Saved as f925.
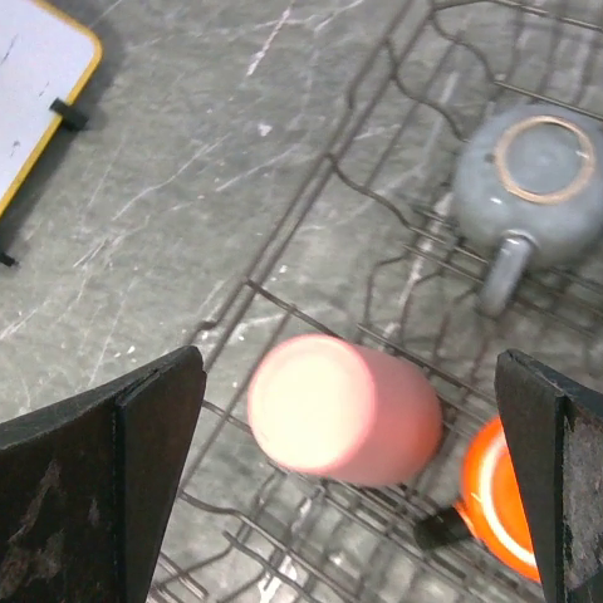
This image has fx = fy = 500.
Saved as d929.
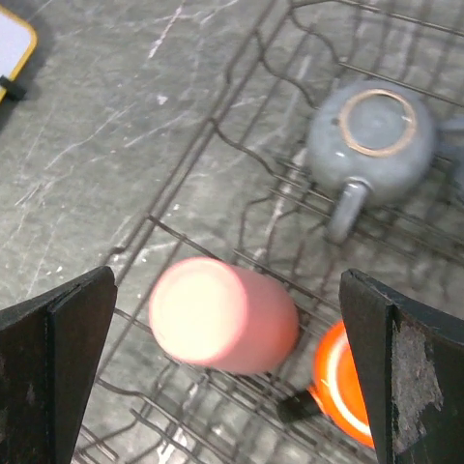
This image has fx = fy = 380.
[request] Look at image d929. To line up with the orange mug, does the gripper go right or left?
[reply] right
